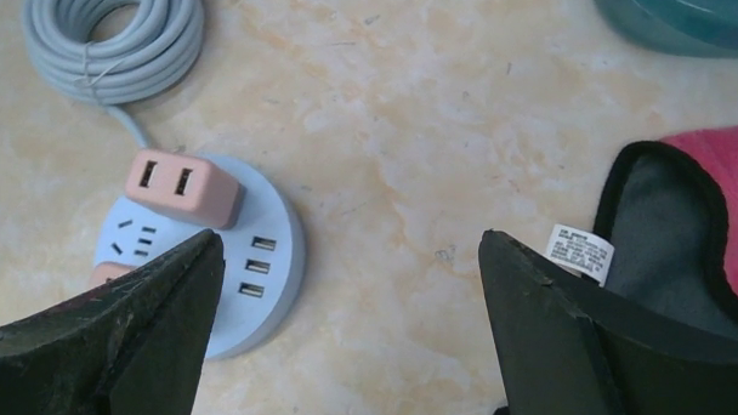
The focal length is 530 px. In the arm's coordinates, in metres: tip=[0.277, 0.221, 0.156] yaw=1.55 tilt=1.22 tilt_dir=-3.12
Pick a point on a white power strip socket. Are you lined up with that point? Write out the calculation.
White power strip socket: at (266, 249)
Where the gripper would land if it went straight down: (381, 295)
Gap right in the picture ≈ -0.056 m
Gap up in the picture ≈ 0.020 m
Picture right, in the arm's axes = (cos(yaw), sin(yaw)) = (cos(1.55), sin(1.55)) = (0.021, 1.000)
Picture up, in the arm's axes = (-sin(yaw), cos(yaw)) = (-1.000, 0.021)
Move = gap right × picture right + gap up × picture up = -0.056 × (0.021, 1.000) + 0.020 × (-1.000, 0.021) = (-0.021, -0.056) m
Target = tip + move = (0.277, 0.221) + (-0.021, -0.056) = (0.256, 0.165) m
Length of the move = √((-0.021)² + (-0.056)²) = 0.060 m
Lined up (within 0.02 m)? 0.060 ≥ 0.02, so no
